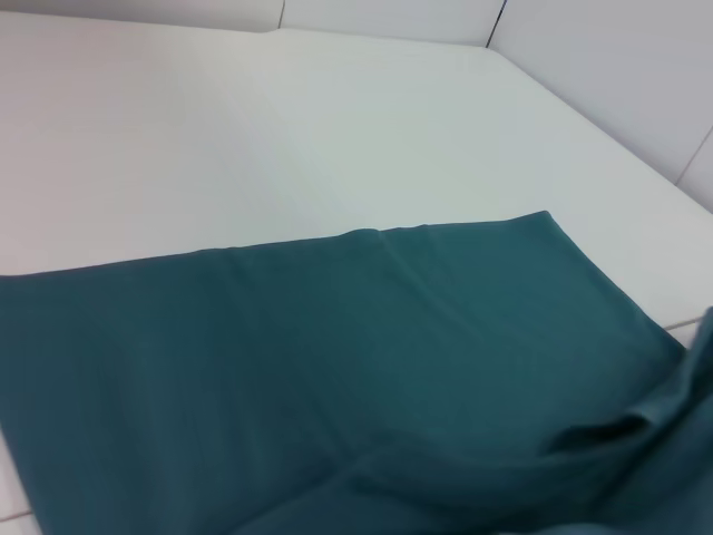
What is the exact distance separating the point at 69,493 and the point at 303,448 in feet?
0.409

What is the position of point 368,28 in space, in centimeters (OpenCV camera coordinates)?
(2.6, -34.5, 96.6)

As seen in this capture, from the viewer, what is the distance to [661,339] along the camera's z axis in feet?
1.916

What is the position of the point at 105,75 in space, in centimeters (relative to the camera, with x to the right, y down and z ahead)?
(-23.8, -19.2, 66.8)

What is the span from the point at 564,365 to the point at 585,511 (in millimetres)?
131

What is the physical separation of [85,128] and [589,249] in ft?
1.596

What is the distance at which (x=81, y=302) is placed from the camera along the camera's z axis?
0.429m

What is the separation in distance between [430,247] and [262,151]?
0.187 m

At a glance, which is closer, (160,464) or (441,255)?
(160,464)

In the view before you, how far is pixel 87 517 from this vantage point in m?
0.326

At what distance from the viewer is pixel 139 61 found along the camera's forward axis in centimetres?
71.4

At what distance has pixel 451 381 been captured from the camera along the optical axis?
472 millimetres

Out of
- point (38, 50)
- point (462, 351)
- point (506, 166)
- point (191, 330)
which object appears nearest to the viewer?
point (191, 330)

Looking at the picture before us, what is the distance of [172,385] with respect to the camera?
400mm

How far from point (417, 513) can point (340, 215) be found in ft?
0.942

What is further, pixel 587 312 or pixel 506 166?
pixel 506 166

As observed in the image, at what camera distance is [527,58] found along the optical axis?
1.055m

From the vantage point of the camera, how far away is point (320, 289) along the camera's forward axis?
0.508 meters

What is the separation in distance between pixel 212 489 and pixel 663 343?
0.408m

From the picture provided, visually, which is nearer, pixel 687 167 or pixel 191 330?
pixel 191 330

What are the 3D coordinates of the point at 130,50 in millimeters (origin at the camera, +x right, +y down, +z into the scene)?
(-232, -235, 727)

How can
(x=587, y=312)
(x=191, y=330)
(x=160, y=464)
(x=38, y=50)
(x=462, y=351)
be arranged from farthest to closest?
(x=38, y=50) > (x=587, y=312) > (x=462, y=351) > (x=191, y=330) > (x=160, y=464)

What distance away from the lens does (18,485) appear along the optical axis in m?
0.331
